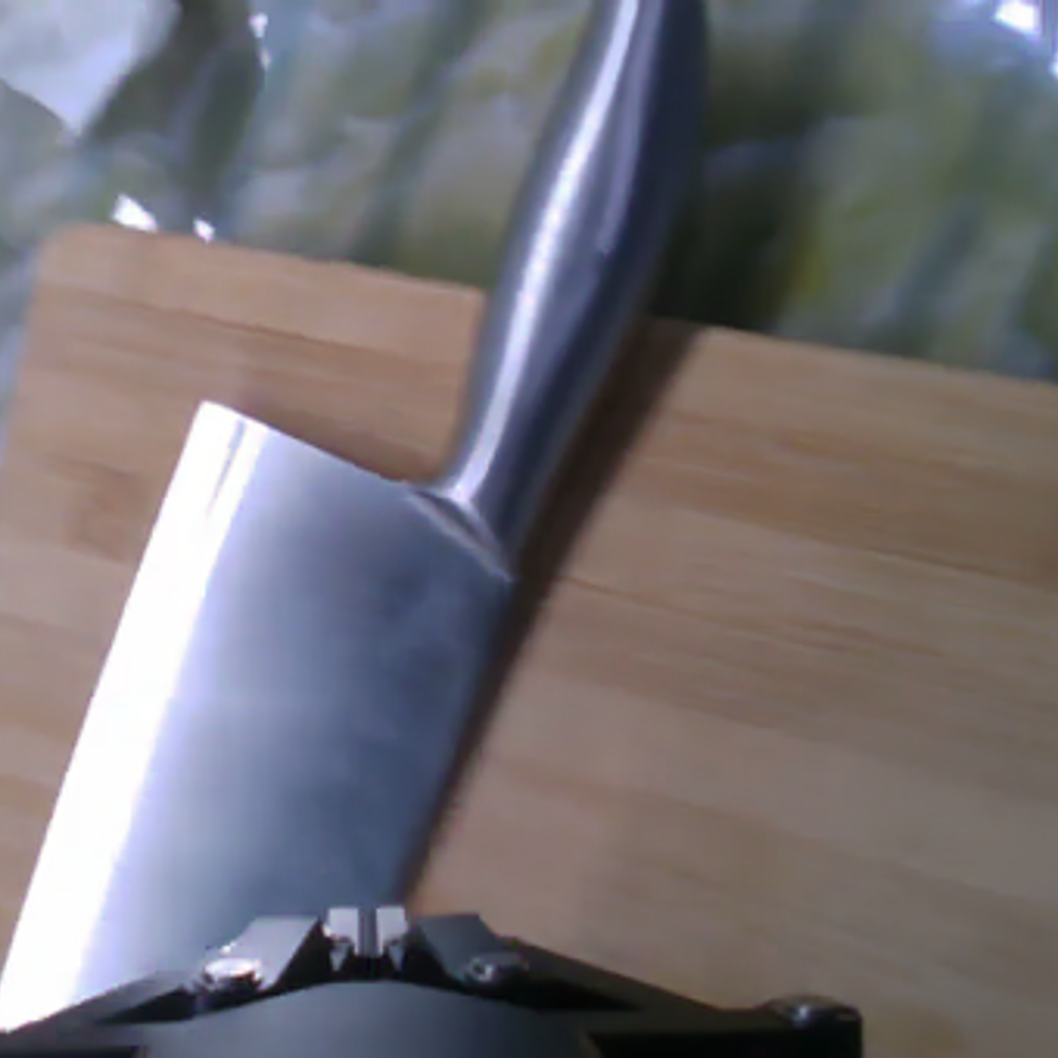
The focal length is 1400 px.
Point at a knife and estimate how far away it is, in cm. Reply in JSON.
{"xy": [300, 664], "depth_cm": 31.5}
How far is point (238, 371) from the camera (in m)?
0.326
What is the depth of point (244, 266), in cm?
32.5
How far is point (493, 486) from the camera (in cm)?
29.1
